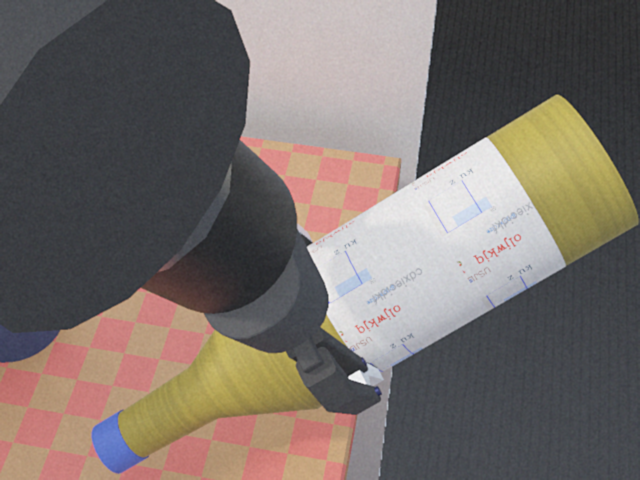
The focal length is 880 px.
Comparing the bottle near (410, 272) with the point at (15, 430), the nearer to the camera is the bottle near (410, 272).
Comparing the point at (309, 148) with the point at (135, 343), the nearer to the camera is the point at (135, 343).
Comparing the point at (138, 121) with the point at (602, 387), the nearer to the camera is the point at (138, 121).
Comparing the point at (508, 457) with the point at (392, 180), the nearer to the camera is the point at (392, 180).
The Euclidean distance from the bottle near (410, 272) to the point at (309, 148) measures 24.9 cm.
Going straight from the point at (135, 343) to the point at (508, 457) covers 100.7 cm.
